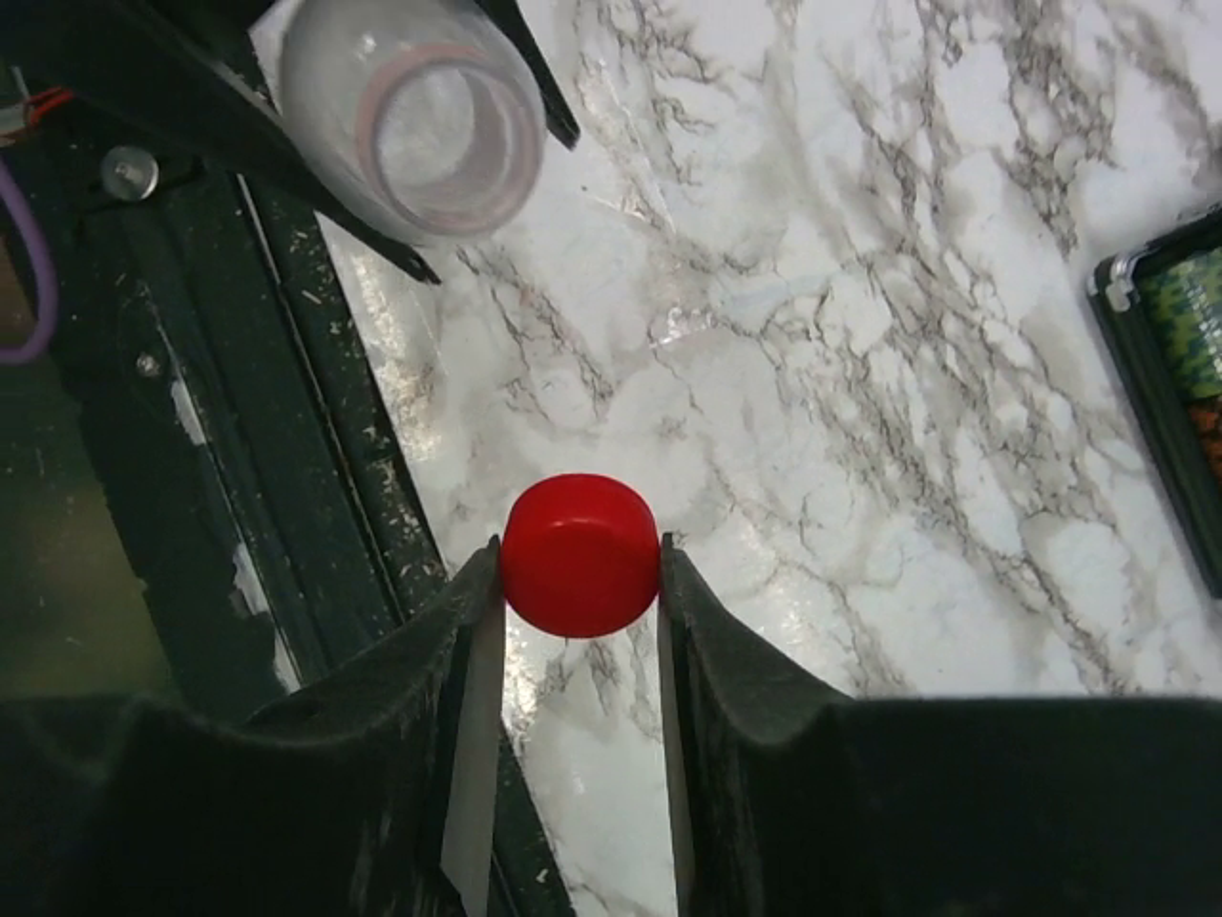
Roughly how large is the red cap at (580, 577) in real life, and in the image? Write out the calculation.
True size ~ 3.1 cm
Endpoints: (580, 474), (580, 639)
Apparent size = 639 - 474 = 165 px
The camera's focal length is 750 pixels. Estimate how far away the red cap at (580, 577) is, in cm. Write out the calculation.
Depth = focal length * true size / apparent size = 750 * 3.1 / 165 = 14.1 cm
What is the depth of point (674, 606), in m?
0.108
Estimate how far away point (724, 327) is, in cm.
40.5
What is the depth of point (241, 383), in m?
0.404
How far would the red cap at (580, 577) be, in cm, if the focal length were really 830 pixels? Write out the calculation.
Depth = focal length * true size / apparent size = 830 * 3.1 / 165 = 15.6 cm
